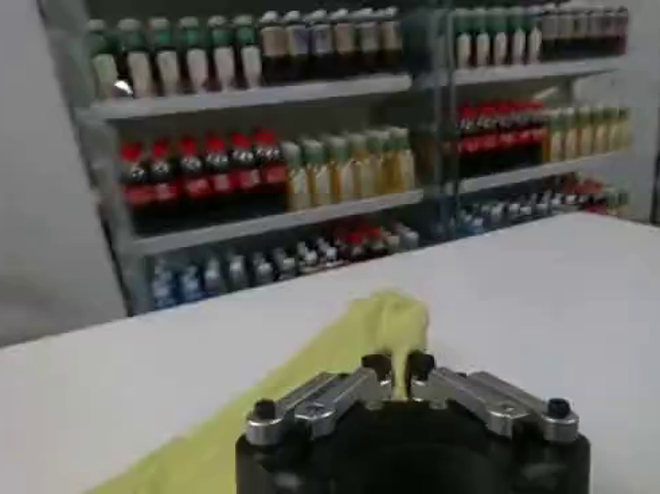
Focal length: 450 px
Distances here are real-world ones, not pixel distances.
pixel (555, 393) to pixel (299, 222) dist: 1.1 m
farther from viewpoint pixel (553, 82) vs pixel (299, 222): pixel (553, 82)
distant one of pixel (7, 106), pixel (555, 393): pixel (7, 106)
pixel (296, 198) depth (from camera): 1.4 m
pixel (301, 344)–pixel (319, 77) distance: 1.1 m
